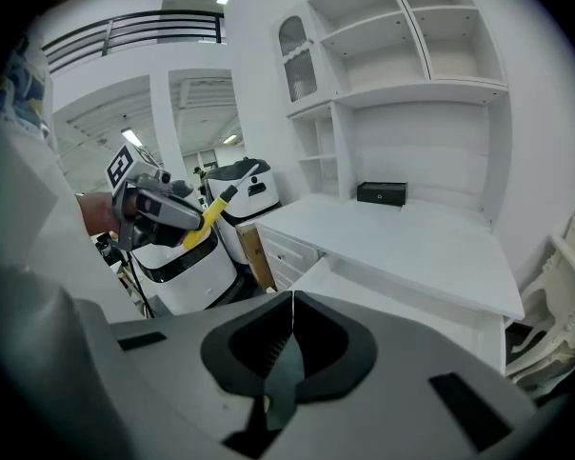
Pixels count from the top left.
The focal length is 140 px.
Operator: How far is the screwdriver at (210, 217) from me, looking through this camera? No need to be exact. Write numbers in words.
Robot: nineteen centimetres
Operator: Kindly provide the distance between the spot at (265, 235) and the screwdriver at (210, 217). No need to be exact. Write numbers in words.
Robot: fifty-three centimetres
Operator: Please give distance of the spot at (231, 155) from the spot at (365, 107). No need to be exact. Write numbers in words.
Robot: four hundred seventy centimetres
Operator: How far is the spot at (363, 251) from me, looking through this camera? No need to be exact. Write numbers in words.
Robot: thirty-eight centimetres
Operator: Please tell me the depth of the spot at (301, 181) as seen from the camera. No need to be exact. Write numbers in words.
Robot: eighty-eight centimetres
